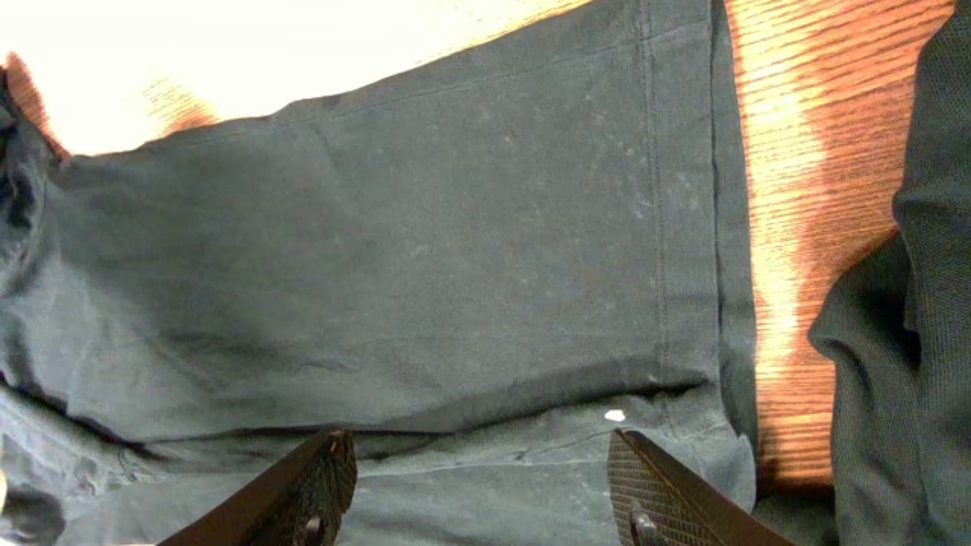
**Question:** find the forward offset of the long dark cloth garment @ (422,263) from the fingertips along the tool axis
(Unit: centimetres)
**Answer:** 14.8

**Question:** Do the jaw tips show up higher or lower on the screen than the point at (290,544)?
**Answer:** Higher.

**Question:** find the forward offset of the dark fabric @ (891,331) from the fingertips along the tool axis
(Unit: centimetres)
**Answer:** 7.5

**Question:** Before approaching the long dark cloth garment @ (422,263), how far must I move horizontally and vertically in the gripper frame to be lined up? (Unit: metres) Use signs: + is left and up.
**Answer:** (+0.029, -0.025)

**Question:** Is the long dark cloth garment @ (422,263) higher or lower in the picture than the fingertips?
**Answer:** Higher.

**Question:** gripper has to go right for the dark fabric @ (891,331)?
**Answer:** Yes.

